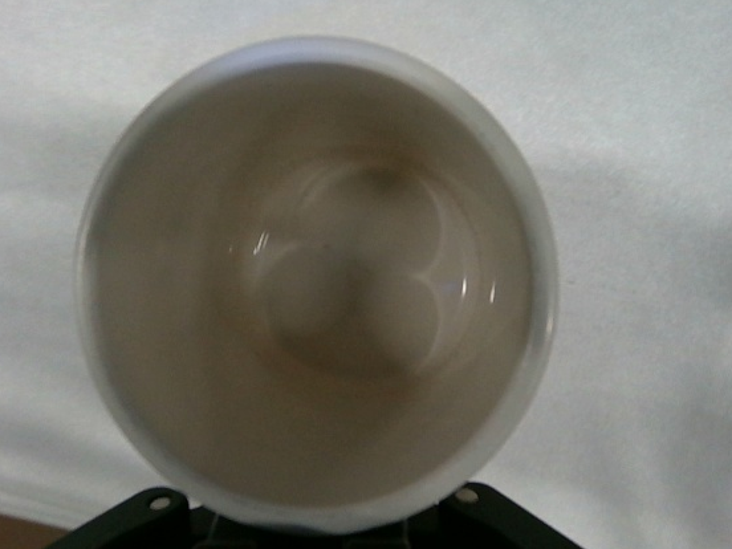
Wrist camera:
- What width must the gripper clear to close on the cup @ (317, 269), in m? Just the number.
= 0.10
